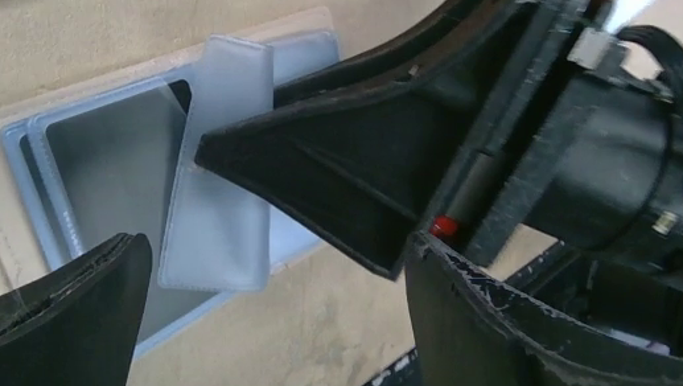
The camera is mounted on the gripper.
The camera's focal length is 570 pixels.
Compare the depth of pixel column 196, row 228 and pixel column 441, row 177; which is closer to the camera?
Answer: Closer: pixel column 441, row 177
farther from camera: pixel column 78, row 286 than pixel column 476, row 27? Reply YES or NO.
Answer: NO
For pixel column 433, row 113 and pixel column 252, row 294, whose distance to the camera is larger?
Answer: That would be pixel column 252, row 294.
